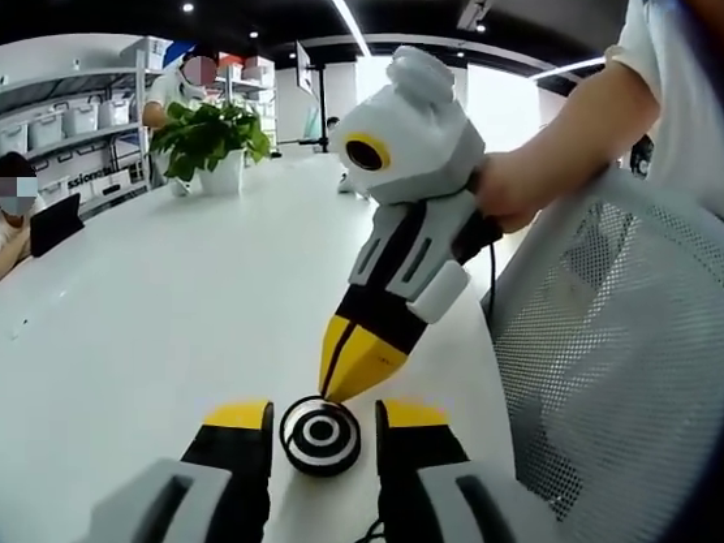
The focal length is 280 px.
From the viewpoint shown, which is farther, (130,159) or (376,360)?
(130,159)

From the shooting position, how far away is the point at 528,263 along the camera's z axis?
0.783 feet

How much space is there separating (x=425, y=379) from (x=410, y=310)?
0.086 metres

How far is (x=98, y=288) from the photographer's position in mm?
259

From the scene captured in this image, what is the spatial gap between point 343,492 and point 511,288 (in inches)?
9.23

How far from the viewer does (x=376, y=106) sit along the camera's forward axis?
0.121 m

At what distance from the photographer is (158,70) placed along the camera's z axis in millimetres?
1525

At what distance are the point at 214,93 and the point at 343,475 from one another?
433.4cm

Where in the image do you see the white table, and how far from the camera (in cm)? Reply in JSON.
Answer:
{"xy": [120, 324], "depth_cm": 20.6}

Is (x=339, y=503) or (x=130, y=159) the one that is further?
(x=130, y=159)

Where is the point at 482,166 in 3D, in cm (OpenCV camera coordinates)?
(7.7, -6.5, 15.2)

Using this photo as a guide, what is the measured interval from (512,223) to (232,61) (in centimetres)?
519.8

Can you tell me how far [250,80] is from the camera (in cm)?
337.5

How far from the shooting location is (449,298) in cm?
13.1

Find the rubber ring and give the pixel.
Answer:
(320, 470)

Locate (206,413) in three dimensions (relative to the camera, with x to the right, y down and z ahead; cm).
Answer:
(-10.4, 9.7, 14.7)

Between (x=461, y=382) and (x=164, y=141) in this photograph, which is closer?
(x=461, y=382)

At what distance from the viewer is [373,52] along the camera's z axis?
429.1cm

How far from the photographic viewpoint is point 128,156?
1824mm
